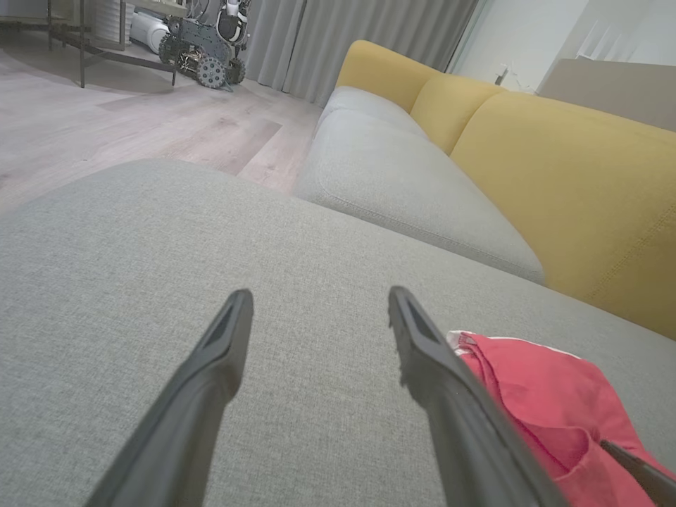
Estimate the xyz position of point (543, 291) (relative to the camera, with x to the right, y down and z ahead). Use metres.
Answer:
(0.302, 0.057, 0.516)

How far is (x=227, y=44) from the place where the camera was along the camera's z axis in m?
2.528

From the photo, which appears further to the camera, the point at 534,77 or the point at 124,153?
the point at 534,77

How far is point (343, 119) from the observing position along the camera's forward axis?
50.88 inches

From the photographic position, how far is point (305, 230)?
404 millimetres

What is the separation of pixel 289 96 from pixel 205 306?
11.259 feet

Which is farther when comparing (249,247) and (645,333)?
(645,333)

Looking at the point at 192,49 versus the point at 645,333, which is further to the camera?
the point at 192,49

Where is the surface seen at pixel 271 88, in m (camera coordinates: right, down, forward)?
(-0.650, -1.609, 3.379)

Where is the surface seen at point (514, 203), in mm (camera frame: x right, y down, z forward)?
(506, -142, 1021)

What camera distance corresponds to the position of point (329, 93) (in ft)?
11.339

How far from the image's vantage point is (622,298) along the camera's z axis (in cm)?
69.1

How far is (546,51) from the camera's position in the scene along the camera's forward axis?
1745 millimetres

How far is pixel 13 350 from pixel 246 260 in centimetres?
17.4

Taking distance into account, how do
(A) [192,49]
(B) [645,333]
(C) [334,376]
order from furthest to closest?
(A) [192,49], (B) [645,333], (C) [334,376]

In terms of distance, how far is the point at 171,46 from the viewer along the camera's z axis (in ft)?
8.157

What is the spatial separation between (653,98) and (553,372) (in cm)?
131.1

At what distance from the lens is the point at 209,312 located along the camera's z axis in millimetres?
246

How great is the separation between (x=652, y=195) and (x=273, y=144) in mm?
1644

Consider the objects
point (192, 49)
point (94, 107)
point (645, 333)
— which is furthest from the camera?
point (192, 49)

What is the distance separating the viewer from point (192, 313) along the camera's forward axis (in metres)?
0.240

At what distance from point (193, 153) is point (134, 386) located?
1408 mm

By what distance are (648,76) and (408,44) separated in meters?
2.526
